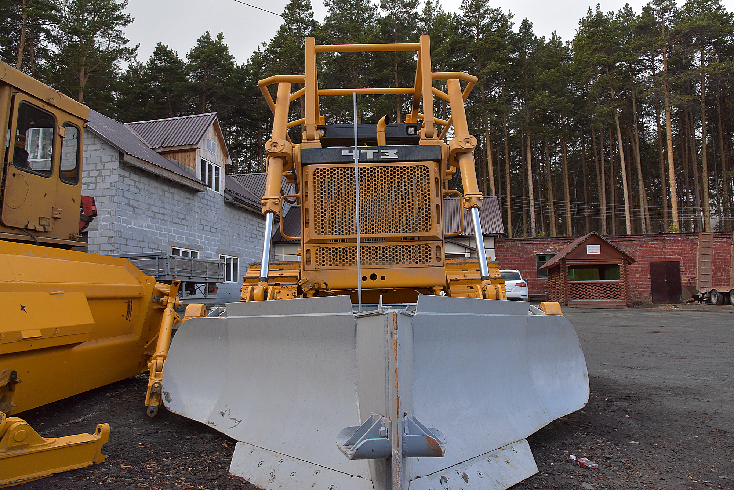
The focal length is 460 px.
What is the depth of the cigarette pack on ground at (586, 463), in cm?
281.4
